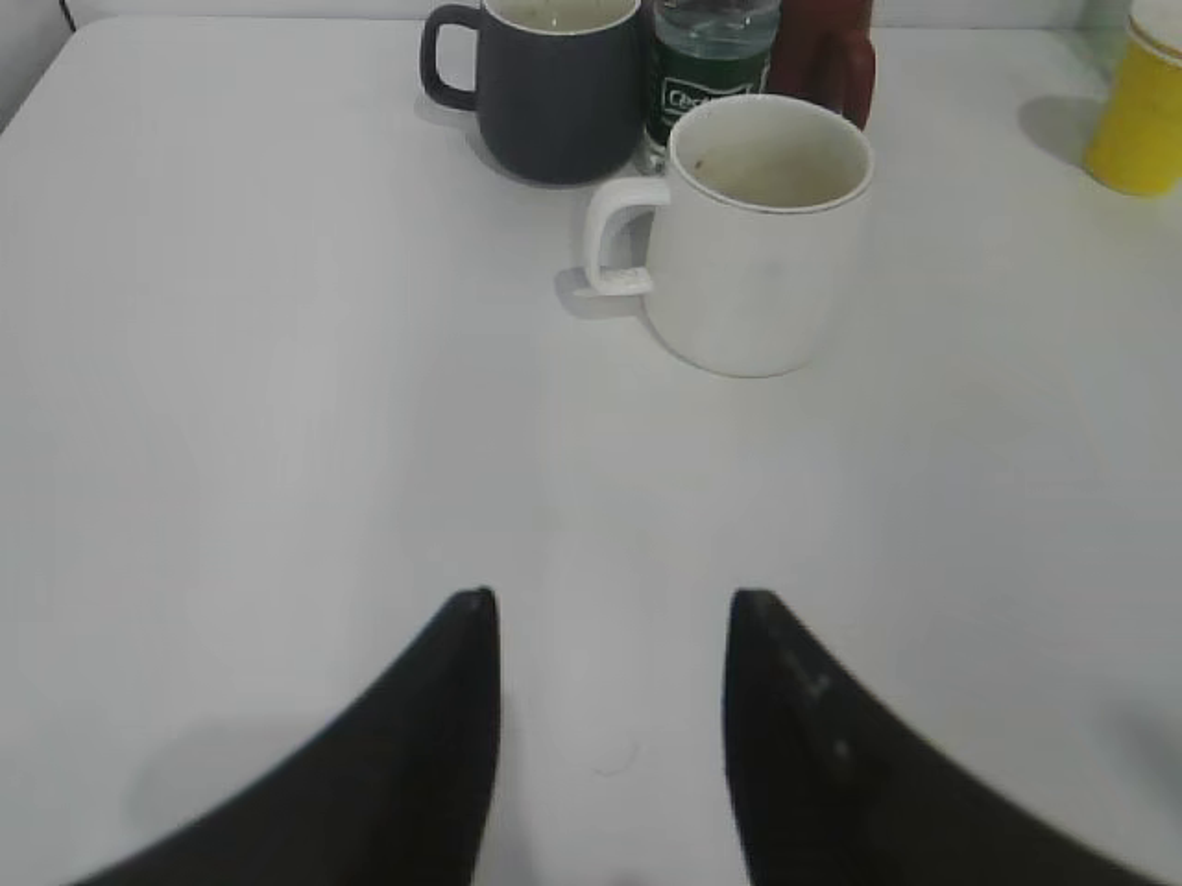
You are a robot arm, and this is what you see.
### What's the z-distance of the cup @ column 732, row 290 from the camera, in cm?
36.2 cm.

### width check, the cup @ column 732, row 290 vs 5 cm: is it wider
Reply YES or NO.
YES.

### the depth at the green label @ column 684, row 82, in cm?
43.7 cm.

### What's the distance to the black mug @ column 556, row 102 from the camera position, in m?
0.445 m.

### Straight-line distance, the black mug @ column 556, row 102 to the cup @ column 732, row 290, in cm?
15.1 cm.

